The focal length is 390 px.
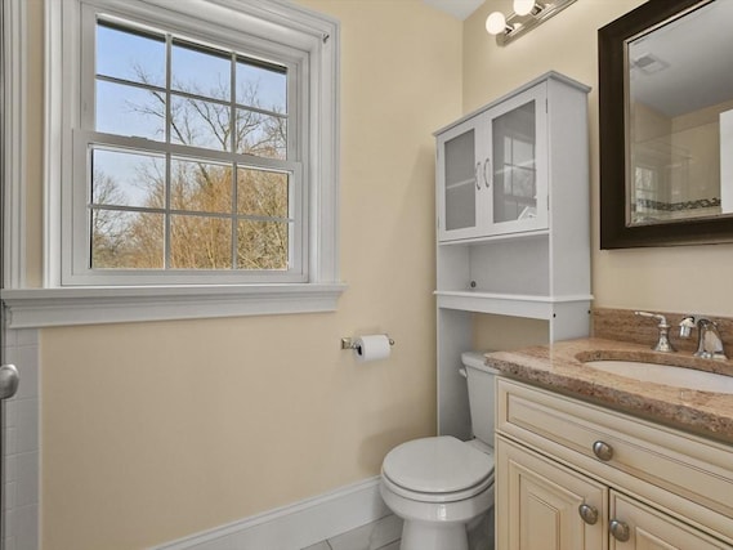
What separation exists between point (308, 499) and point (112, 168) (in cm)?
148

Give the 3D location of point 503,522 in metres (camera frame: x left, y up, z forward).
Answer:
(-0.38, -0.69, 1.06)

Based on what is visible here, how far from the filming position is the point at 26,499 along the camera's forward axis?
3.93 feet

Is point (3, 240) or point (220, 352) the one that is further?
point (220, 352)

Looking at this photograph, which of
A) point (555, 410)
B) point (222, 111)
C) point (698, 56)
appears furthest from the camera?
point (222, 111)

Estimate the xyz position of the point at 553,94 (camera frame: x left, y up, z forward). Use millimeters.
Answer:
(-651, 627, 1312)

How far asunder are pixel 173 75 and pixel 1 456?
4.50 ft

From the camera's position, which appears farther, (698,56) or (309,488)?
(309,488)

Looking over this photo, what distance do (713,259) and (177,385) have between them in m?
1.77

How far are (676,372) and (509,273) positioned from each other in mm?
776

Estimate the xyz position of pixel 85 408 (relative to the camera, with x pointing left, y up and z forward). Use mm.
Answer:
(896, -429, 1275)

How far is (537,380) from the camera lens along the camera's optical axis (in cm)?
94

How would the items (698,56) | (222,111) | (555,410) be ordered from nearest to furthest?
(555,410) → (698,56) → (222,111)

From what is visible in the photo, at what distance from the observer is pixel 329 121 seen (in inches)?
65.0

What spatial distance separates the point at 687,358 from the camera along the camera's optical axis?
1031 millimetres

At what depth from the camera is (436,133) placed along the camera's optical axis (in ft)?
5.91

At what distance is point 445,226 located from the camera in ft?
5.91

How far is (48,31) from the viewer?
48.8 inches

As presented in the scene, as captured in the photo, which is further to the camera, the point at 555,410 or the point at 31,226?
the point at 31,226

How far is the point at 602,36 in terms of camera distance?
4.39 ft

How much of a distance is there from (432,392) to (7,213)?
1.75 metres

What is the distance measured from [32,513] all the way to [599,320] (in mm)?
1924

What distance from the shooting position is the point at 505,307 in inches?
58.6
